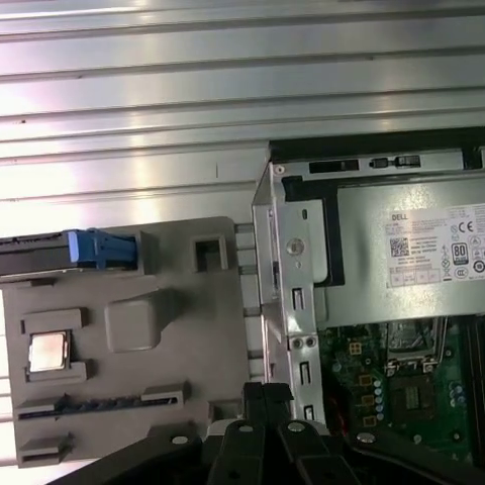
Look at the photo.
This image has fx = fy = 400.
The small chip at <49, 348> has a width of 3.3cm.
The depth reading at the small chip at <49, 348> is 35.6cm.
